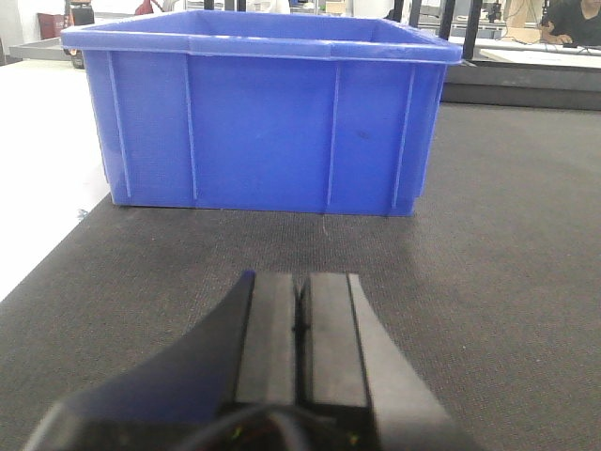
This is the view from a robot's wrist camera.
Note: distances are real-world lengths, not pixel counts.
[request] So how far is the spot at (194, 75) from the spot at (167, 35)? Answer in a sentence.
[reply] The actual distance between the spot at (194, 75) and the spot at (167, 35) is close to 3.9 centimeters.
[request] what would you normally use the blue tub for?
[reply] holding or storing things
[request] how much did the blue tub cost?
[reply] i can't tell its price from the photo.
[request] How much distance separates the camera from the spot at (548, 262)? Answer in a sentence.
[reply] The depth at the spot at (548, 262) is 41.4 centimeters.
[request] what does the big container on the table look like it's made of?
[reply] blue plastic
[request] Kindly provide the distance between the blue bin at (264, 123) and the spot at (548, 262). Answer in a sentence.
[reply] The vector from the blue bin at (264, 123) to the spot at (548, 262) has a length of 28.4 centimeters.
